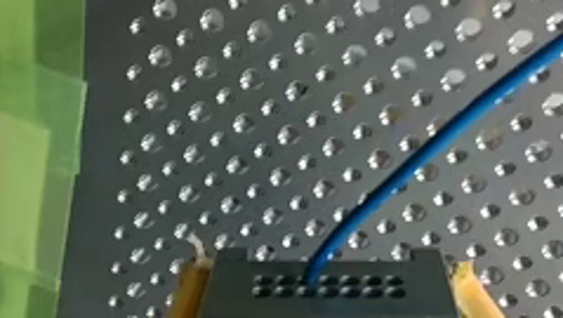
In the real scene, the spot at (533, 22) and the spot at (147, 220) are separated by 0.191 metres, point to point.
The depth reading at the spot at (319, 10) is 0.278 metres.
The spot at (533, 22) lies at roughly 0.261 metres from the camera.
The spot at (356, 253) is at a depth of 0.316 metres.
